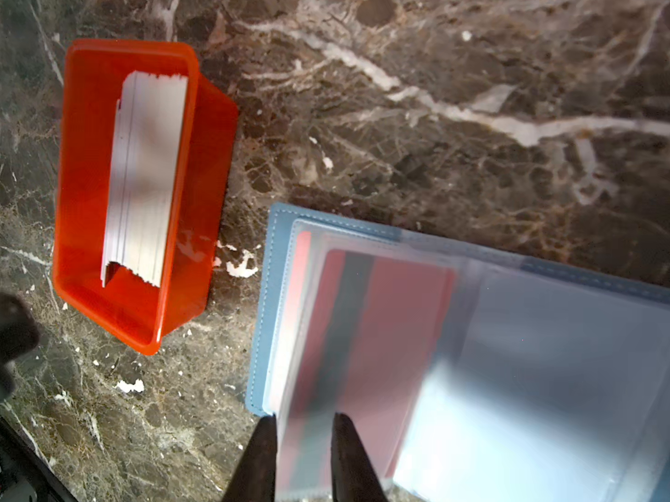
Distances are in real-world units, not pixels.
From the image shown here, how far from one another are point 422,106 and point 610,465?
13.2cm

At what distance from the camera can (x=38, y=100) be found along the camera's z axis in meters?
0.229

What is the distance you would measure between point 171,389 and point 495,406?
0.187 m

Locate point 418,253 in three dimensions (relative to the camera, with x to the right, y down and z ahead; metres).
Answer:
(0.032, 0.001, 0.127)

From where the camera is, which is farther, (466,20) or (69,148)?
(69,148)

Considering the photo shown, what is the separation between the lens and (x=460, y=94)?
0.406 ft

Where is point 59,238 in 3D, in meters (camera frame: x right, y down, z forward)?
(-0.161, -0.007, 0.162)

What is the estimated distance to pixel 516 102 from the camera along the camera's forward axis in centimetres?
11.8

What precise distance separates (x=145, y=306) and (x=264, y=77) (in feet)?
0.428

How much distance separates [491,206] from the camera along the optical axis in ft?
0.403

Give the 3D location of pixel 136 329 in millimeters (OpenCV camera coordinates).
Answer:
(-102, 37, 147)

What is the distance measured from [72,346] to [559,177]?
0.337 m

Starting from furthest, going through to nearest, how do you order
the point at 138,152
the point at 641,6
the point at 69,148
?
1. the point at 69,148
2. the point at 138,152
3. the point at 641,6

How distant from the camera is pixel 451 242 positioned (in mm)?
124

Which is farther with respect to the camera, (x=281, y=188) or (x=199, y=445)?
(x=199, y=445)

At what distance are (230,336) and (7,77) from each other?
0.307 m

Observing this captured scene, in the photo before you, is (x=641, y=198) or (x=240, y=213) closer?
(x=641, y=198)

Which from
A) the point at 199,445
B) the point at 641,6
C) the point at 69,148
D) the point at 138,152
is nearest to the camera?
the point at 641,6

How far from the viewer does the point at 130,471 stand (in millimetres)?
219

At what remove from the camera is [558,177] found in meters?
0.115

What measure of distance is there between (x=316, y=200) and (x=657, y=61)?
0.387 ft

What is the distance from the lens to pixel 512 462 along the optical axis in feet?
0.389

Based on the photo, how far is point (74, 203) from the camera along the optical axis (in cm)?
16.6
